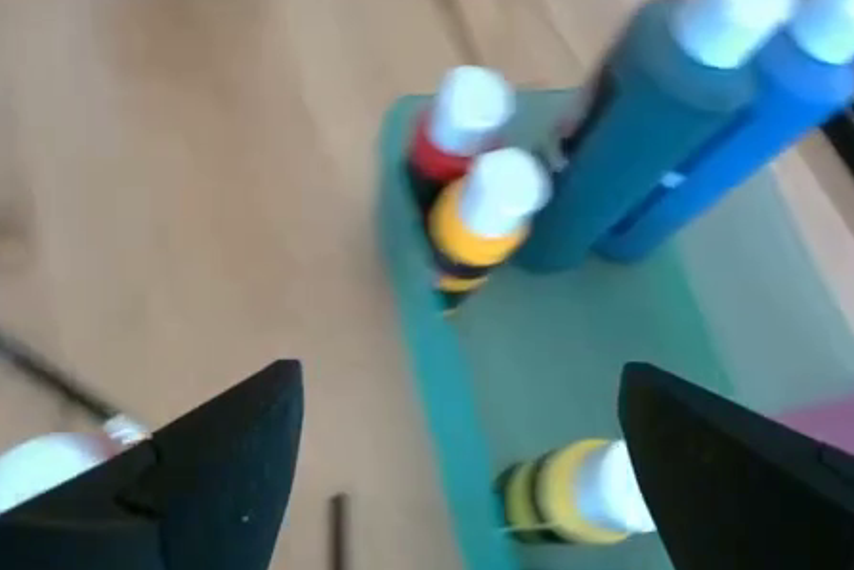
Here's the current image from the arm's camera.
To blur out the part of the teal tray at (721,312) for privacy, which half of the image can stay sharp, right or left? Left.
Does the part of the teal tray at (721,312) lie within pixel columns 0 to width / 2? No.
